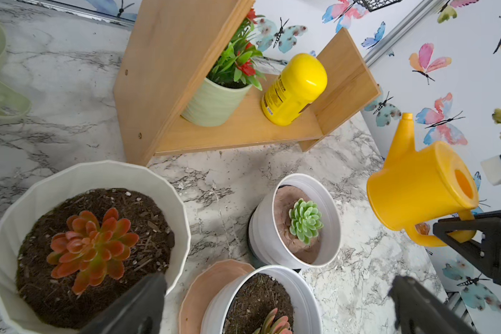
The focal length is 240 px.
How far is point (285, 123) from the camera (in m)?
0.461
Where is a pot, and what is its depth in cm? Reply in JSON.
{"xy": [106, 174], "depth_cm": 24.5}
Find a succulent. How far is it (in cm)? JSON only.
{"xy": [92, 248], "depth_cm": 21.0}
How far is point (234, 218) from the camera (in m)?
0.419
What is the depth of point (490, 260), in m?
0.286
